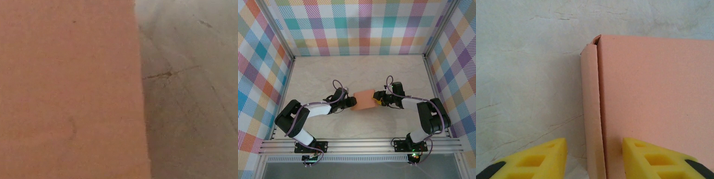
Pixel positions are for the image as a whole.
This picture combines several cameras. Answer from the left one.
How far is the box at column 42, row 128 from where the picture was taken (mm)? It's about 73 mm away.
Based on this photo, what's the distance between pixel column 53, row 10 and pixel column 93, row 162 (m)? Somewhere around 0.033 m.
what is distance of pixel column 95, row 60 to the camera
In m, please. About 0.076 m from the camera.
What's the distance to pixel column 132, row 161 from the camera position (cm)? Estimated at 7.9 cm.
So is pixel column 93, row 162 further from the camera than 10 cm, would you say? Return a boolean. false
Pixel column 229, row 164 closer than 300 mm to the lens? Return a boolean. true
